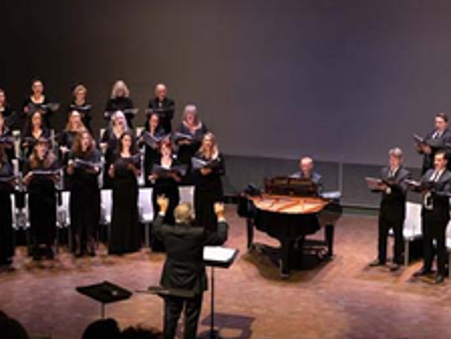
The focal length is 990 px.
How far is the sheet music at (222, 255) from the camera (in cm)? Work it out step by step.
Opposite edges: (202, 253), (236, 258)
Physical size ≈ 29.2 cm
Apparent size = √((236 − 202)² + (258 − 253)²) = 34 px
Distance from the camera = focal length × physical size ÷ apparent size = 990 × 29.2 ÷ 34 = 850.2 cm
